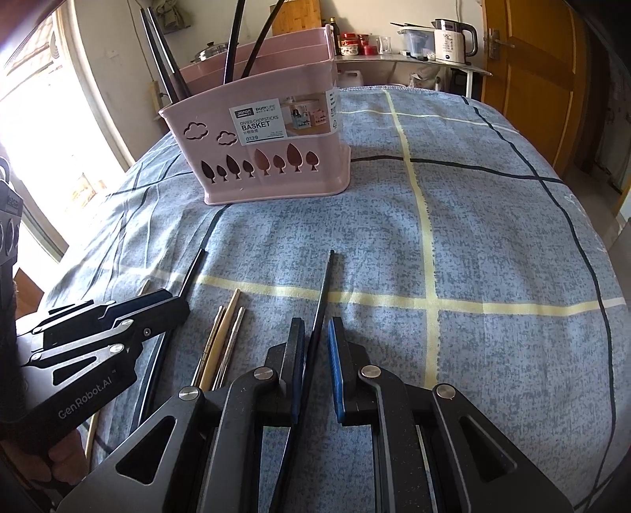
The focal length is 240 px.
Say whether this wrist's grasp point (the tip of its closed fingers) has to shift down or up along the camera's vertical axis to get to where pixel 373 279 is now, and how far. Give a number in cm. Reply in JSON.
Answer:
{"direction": "up", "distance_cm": 2.8}

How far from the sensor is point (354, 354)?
0.306ft

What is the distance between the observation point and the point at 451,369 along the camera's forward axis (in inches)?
3.91

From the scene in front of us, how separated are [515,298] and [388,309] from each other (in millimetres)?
85

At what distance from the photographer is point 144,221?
0.23 meters

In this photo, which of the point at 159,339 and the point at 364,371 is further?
the point at 159,339

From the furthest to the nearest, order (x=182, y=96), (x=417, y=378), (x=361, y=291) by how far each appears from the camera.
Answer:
(x=182, y=96) → (x=361, y=291) → (x=417, y=378)

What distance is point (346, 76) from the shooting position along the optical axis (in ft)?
3.52

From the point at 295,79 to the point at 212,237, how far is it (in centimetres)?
13.6

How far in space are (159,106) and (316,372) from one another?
5.480ft

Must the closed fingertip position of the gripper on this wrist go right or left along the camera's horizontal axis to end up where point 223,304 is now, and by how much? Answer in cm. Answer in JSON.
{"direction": "left", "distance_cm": 6.0}

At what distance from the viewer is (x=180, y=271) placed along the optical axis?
0.17 m

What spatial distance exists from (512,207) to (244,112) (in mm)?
227

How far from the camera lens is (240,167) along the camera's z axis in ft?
0.62

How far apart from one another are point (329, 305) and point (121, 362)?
0.12 meters

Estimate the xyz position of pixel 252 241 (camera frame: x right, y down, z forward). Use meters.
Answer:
(-0.045, -0.018, 0.177)

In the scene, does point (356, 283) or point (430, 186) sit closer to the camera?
point (356, 283)

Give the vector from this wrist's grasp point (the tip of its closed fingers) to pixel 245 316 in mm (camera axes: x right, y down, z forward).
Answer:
(-43, -6, 12)

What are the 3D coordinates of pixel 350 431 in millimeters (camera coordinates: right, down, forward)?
(17, 77, 93)

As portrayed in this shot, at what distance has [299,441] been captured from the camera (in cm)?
9.3

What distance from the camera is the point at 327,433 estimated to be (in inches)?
3.70

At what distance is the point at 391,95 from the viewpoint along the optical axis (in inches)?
13.66

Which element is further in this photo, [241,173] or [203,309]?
[241,173]

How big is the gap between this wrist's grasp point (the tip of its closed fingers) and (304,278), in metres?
0.04

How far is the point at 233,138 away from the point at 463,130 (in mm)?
291

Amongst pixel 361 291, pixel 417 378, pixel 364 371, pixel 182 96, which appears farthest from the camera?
pixel 182 96

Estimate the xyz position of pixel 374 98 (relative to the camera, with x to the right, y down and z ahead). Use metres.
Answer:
(0.106, -0.296, 0.347)
